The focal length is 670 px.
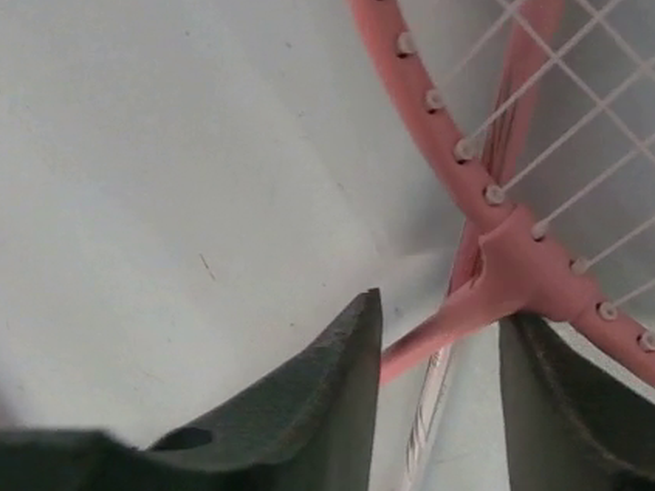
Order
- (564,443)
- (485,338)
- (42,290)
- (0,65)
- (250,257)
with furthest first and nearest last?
(42,290)
(0,65)
(250,257)
(485,338)
(564,443)

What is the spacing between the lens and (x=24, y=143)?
0.239 meters

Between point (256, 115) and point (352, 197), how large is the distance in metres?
0.030

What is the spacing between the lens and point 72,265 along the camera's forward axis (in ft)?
0.890

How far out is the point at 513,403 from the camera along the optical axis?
4.57 inches

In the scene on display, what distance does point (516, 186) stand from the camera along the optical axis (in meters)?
0.125

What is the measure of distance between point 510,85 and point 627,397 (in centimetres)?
5.8

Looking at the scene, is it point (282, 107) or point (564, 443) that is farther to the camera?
point (282, 107)

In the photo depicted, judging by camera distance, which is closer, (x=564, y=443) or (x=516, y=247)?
(x=564, y=443)

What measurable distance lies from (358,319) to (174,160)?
0.307 feet

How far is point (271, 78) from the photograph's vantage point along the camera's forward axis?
15.3 cm

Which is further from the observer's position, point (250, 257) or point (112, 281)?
point (112, 281)

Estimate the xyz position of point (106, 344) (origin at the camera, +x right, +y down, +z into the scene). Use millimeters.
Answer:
(-88, 40, 293)

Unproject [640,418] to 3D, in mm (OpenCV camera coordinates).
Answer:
(38, 21, 76)

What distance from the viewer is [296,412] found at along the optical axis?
0.084 meters

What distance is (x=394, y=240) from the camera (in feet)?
0.518

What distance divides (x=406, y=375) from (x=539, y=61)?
0.324 feet

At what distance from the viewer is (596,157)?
0.112 meters

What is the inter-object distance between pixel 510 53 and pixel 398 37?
21 millimetres

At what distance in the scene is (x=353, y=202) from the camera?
0.158m

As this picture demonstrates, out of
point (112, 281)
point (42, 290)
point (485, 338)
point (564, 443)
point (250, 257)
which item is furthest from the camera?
point (42, 290)

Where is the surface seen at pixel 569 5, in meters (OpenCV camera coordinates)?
(0.038, -0.038, 0.100)
